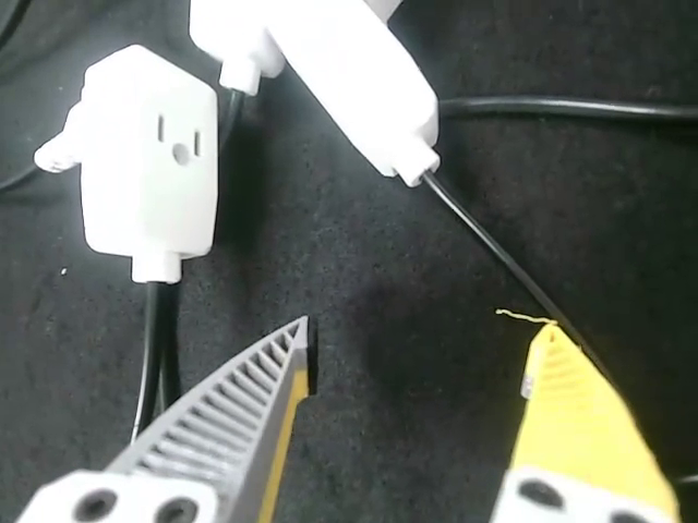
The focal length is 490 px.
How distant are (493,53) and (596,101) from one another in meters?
0.028

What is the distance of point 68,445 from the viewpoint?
6.37 inches

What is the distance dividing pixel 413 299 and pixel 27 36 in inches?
6.55

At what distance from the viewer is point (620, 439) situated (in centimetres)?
8.5

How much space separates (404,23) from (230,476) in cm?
12.1

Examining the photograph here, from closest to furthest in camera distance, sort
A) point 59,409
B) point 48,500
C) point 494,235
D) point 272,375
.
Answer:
1. point 48,500
2. point 272,375
3. point 494,235
4. point 59,409

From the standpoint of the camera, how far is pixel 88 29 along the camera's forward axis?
0.170 meters

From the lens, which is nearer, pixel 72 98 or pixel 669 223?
pixel 669 223

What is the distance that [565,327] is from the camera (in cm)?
12.1

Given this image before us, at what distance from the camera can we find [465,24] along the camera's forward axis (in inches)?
5.25

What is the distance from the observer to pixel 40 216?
0.171m

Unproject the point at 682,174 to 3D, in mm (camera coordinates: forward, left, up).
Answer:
(117, -81, 19)

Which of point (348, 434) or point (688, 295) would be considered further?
point (348, 434)

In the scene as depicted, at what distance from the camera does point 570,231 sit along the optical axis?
123 mm

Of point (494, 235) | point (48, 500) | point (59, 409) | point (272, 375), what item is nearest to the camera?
point (48, 500)

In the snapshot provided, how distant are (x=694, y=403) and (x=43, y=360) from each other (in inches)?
7.40

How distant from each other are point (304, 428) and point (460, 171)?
0.270 ft

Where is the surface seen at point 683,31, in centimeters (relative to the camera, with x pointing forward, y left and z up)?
(11.8, -8.3, 5.4)

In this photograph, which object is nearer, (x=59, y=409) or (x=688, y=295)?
(x=688, y=295)

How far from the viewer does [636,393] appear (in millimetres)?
116

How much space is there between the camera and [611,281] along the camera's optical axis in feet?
0.392

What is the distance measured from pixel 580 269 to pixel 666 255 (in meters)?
0.019

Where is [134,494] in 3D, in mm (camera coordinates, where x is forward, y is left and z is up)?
(71, 29, -34)
